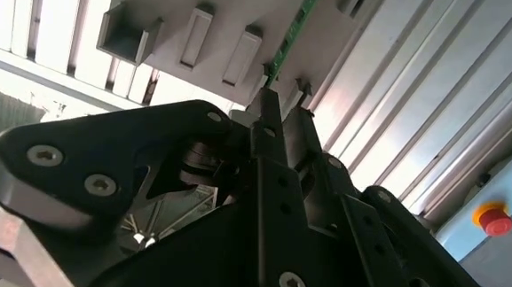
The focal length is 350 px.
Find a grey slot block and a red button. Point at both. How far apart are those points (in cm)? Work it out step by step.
Grey slot block: at (242, 58), depth ≈ 32.3 cm
Red button: at (496, 223), depth ≈ 36.4 cm
Difference in the image plane ≈ 31.1 cm
Depth difference = 36.4 - 32.3 = 4.1 cm
Total distance = sqrt(difference in the image plane^2 + depth difference^2) = sqrt(31.1^2 + 4.1^2) = 31.4 cm
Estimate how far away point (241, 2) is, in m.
0.306
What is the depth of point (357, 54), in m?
0.334
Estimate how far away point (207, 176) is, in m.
0.113
